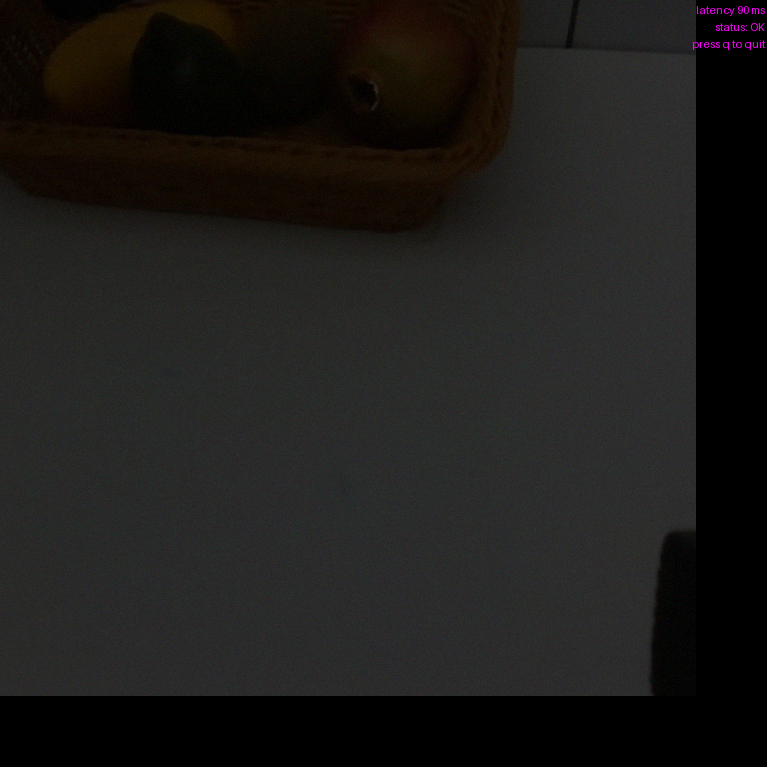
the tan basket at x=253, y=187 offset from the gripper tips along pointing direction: 42.7 centimetres
